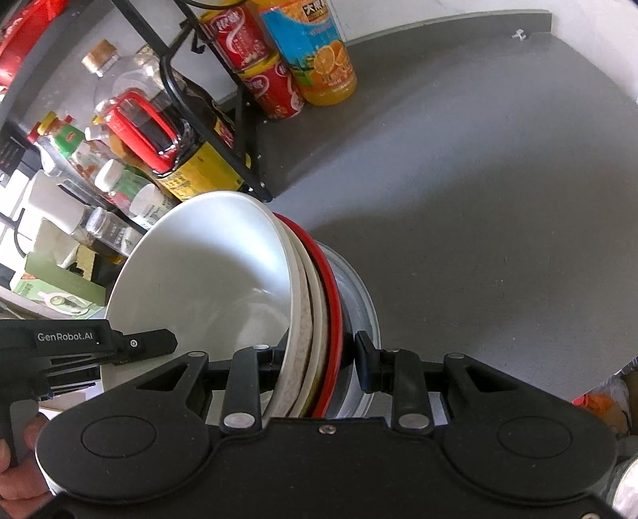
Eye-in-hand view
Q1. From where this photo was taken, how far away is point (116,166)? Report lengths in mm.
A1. 266 mm.

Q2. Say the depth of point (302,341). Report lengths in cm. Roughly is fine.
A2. 10 cm.

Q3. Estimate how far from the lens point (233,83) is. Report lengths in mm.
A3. 366 mm.

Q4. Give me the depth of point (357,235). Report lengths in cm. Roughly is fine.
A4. 27 cm.

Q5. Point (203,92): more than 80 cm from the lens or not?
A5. No.

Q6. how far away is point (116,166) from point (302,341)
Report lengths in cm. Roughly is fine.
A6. 32 cm.

